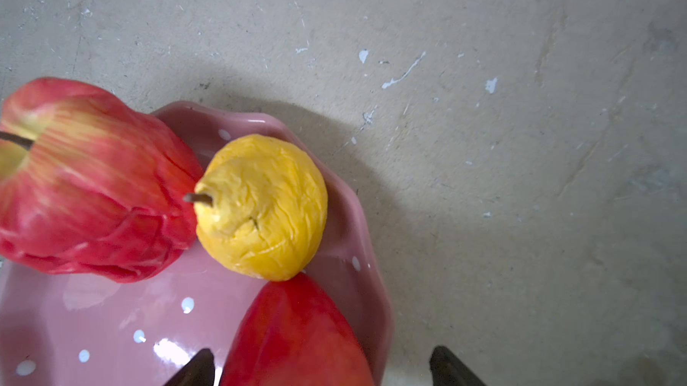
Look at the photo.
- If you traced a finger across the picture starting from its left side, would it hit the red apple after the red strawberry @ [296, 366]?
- no
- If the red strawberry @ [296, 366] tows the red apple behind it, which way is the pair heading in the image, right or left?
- right
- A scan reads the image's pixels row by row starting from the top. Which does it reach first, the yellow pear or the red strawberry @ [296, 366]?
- the yellow pear
